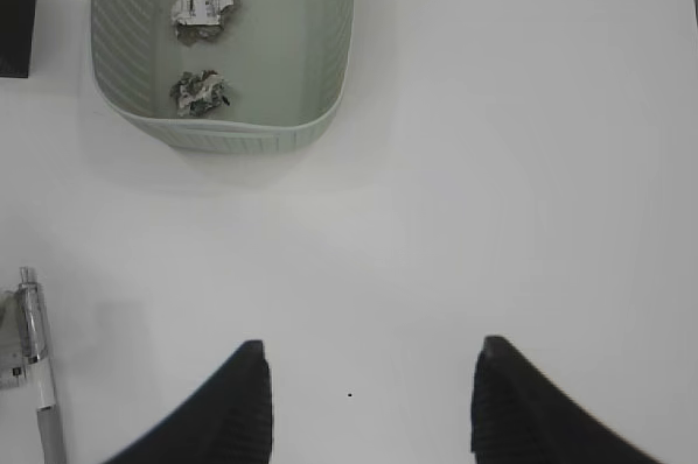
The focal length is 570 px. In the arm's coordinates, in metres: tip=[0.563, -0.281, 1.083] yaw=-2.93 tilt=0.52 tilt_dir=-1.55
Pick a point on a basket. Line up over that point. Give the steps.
Basket: pixel (281, 49)
Where the gripper would land: (317, 304)
Error right in the picture ≈ -0.027 m
Error up in the picture ≈ 0.197 m
Picture right, in the arm's axes = (cos(yaw), sin(yaw)) = (cos(-2.93), sin(-2.93)) = (-0.978, -0.210)
Picture up, in the arm's axes = (-sin(yaw), cos(yaw)) = (0.210, -0.978)
Move = error right × picture right + error up × picture up = -0.027 × (-0.978, -0.210) + 0.197 × (0.210, -0.978) = (0.068, -0.187) m
Target = tip + move = (0.563, -0.281) + (0.068, -0.187) = (0.631, -0.468) m
Length of the move = √(0.068² + (-0.187)²) = 0.199 m
Lined up before moving (within 0.02 m)? 0.199 ≥ 0.02, so no
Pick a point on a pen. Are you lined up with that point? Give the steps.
Pen: pixel (32, 317)
Where the gripper would land: (317, 304)
Error right in the picture ≈ -0.190 m
Error up in the picture ≈ -0.006 m
Picture right, in the arm's axes = (cos(yaw), sin(yaw)) = (cos(-2.93), sin(-2.93)) = (-0.978, -0.210)
Picture up, in the arm's axes = (-sin(yaw), cos(yaw)) = (0.210, -0.978)
Move = error right × picture right + error up × picture up = -0.190 × (-0.978, -0.210) + (-0.006) × (0.210, -0.978) = (0.185, 0.046) m
Target = tip + move = (0.563, -0.281) + (0.185, 0.046) = (0.748, -0.235) m
Length of the move = √(0.185² + 0.046²) = 0.191 m
Lined up (within 0.02 m)? 0.191 ≥ 0.02, so no
